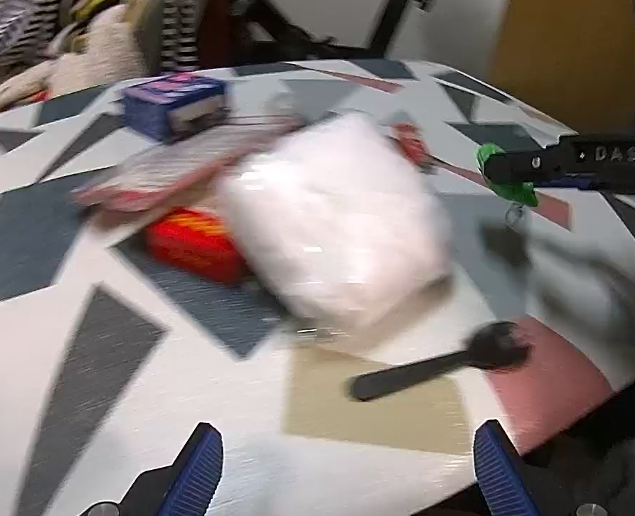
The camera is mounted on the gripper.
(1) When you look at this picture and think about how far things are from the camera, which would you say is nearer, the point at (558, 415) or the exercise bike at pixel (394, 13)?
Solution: point at (558, 415)
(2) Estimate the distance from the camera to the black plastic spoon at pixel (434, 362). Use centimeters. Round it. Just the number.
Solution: 21
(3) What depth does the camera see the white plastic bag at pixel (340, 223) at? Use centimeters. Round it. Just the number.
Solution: 20
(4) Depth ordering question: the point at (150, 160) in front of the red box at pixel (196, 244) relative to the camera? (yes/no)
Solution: no
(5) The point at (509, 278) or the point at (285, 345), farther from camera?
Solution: point at (509, 278)
